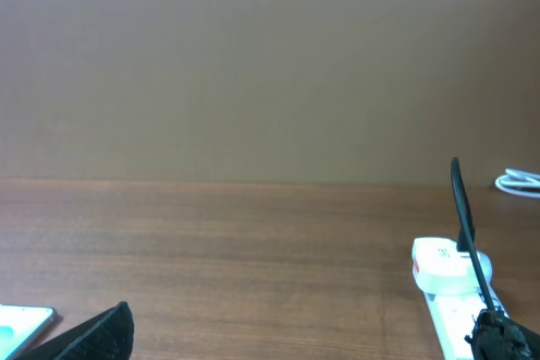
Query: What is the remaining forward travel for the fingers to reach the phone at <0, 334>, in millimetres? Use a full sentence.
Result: For the fingertips to be even with the phone at <0, 334>, the arm must advance 163 millimetres.
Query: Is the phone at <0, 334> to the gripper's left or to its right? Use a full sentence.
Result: To grasp the phone at <0, 334>, the jaws have to slide left.
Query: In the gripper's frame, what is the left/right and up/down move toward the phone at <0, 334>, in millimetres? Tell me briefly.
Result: Shift 276 millimetres to the left and 175 millimetres down.
